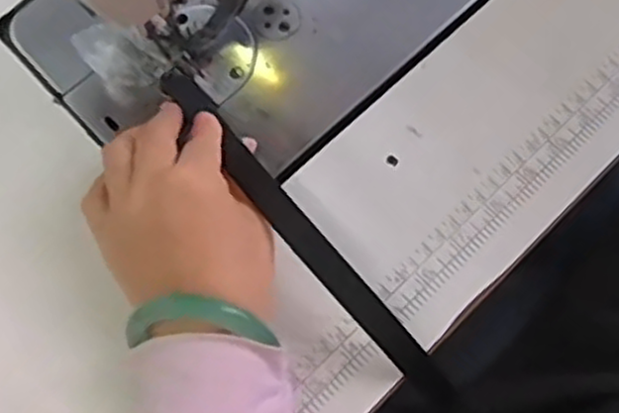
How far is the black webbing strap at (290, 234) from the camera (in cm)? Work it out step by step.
Opposite edges: (162, 77), (442, 406)
Physical size ~ 20.9 cm
Size in the image = sqrt((442 - 162)**2 + (406 - 77)**2) = 432 px
Focal length ~ 730 px
Depth = focal length * physical size / size in the image = 730 * 20.9 / 432 = 35.3 cm
